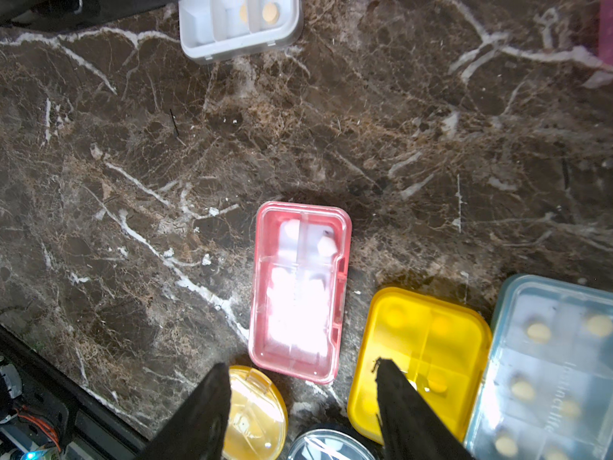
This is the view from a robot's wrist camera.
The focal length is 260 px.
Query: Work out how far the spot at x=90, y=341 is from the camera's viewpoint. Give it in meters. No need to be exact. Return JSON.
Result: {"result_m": 0.27}
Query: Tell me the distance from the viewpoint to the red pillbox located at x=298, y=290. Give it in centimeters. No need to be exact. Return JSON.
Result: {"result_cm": 19}
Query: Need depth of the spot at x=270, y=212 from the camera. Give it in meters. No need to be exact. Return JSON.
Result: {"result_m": 0.18}
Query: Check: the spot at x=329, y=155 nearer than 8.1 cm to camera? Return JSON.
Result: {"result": false}
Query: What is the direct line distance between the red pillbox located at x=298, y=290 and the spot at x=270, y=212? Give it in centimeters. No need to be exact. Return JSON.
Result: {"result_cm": 6}
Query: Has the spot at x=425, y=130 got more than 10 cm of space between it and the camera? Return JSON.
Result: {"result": true}
